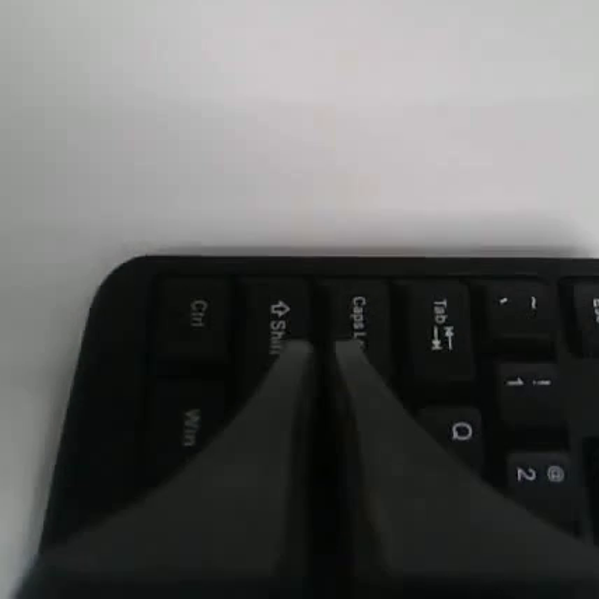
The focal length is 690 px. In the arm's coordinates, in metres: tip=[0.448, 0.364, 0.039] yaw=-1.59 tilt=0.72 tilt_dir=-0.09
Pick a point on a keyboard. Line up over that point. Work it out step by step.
Keyboard: at (535, 367)
Where the gripper would land: (301, 446)
Error right in the image ≈ 0.052 m
Error up in the image ≈ 0.017 m
Image right, in the arm's axes = (cos(yaw), sin(yaw)) = (cos(-1.59), sin(-1.59)) = (-0.019, -1.000)
Image up, in the arm's axes = (-sin(yaw), cos(yaw)) = (1.000, -0.019)
Move = error right × image right + error up × image up = 0.052 × (-0.019, -1.000) + 0.017 × (1.000, -0.019) = (0.016, -0.052) m
New position = tip + move = (0.448, 0.364) + (0.016, -0.052) = (0.464, 0.312) m
Length of the move = √(0.016² + (-0.052)²) = 0.054 m
Already lined up (within 0.02 m)? 0.054 ≥ 0.02, so no
